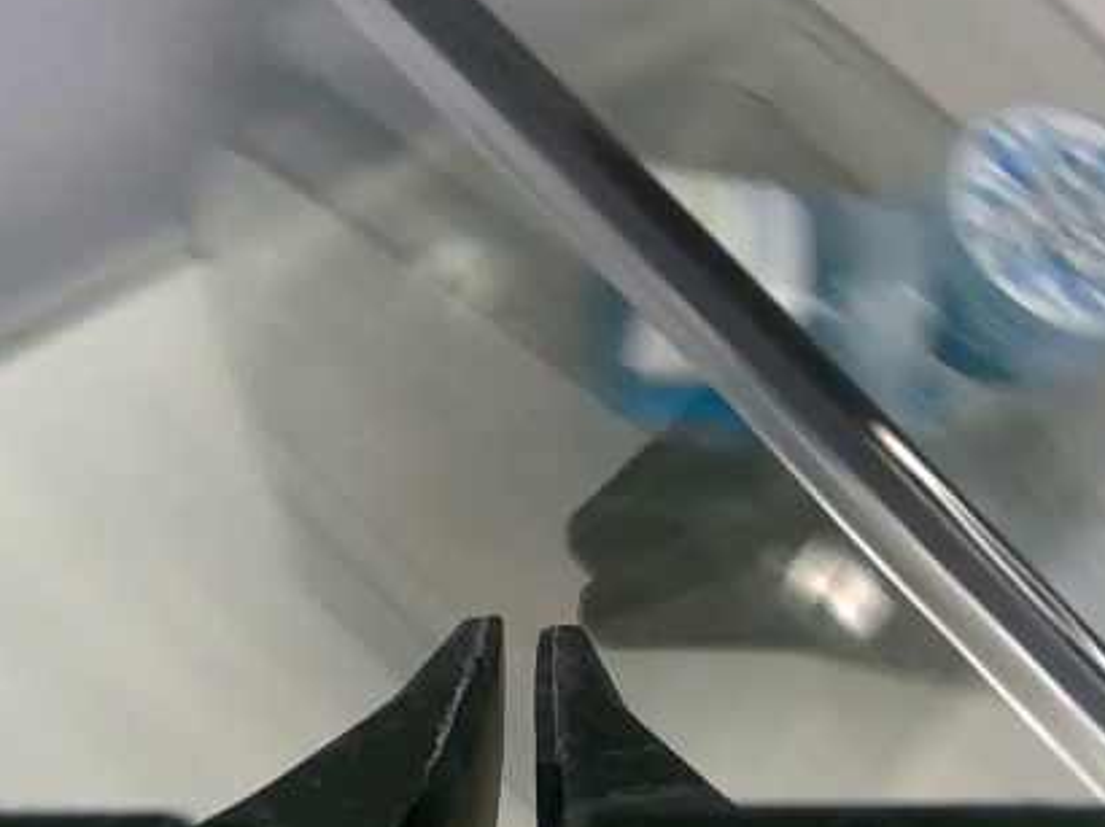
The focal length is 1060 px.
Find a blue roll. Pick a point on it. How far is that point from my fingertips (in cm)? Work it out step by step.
Where the fingertips would meet: pixel (520, 647), depth ≈ 14.9 cm
Blue roll: pixel (1065, 222), depth ≈ 25.1 cm
Ahead = object depth - fingertip depth = 25.1 - 14.9 = 10.2 cm
Right of the fingertips ≈ 12.6 cm
Down from the fingertips ≈ -9.0 cm
Straight-line distance = √(ahead² + right² + down²) = √(10.2² + 12.6² + (-9.0)²) = 18.5 cm
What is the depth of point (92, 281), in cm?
39.6
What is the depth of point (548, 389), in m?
0.410
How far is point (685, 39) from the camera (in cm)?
46.5
